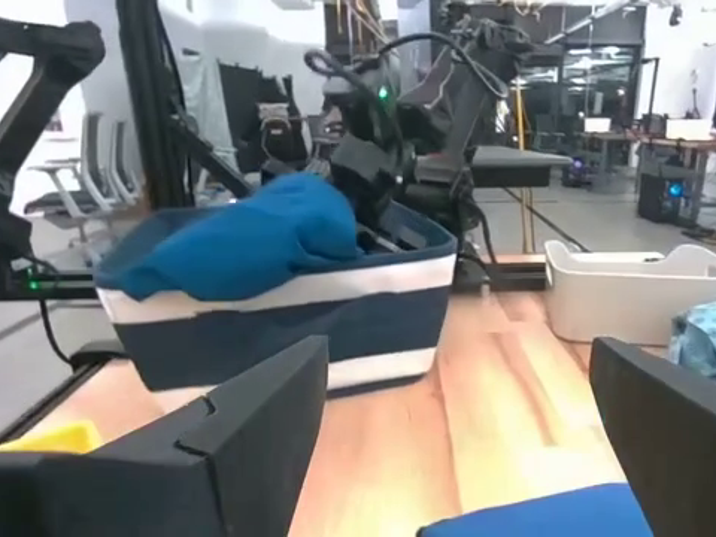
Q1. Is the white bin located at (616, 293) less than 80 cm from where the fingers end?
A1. yep

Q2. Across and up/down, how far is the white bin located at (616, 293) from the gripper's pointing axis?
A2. The alignment correction needed for the white bin located at (616, 293) in the end effector's frame is 19.0 cm right and 14.0 cm down.

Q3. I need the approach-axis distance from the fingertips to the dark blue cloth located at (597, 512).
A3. Looking down the gripper's axis, the fingertips are behind the dark blue cloth located at (597, 512) by 7.5 cm.

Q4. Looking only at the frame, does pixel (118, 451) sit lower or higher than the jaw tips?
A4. In the frame, pixel (118, 451) appears lower than the jaw tips.

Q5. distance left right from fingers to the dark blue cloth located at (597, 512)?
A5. Taken left-right from the claw, the dark blue cloth located at (597, 512) is located 7.1 cm right.

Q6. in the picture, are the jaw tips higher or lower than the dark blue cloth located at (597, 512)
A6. The jaw tips are higher in the picture.

